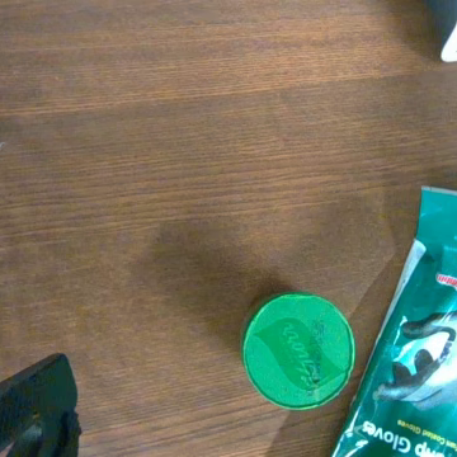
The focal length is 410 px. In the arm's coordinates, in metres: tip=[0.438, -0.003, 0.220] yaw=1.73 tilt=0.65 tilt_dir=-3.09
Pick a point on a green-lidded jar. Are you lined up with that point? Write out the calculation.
Green-lidded jar: pixel (297, 334)
Spot straight below the gripper: (256, 334)
Offset right in the picture ≈ 0.024 m
Offset up in the picture ≈ 0.000 m
Picture right, in the arm's axes = (cos(yaw), sin(yaw)) = (cos(1.73), sin(1.73)) = (-0.159, 0.987)
Picture up, in the arm's axes = (-sin(yaw), cos(yaw)) = (-0.987, -0.159)
Move = offset right × picture right + offset up × picture up = 0.024 × (-0.159, 0.987) + 0.000 × (-0.987, -0.159) = (-0.004, 0.024) m
Target = tip + move = (0.438, -0.003) + (-0.004, 0.024) = (0.434, 0.021) m
Length of the move = √((-0.004)² + 0.024²) = 0.024 m
Lined up (within 0.02 m)? 0.024 ≥ 0.02, so no
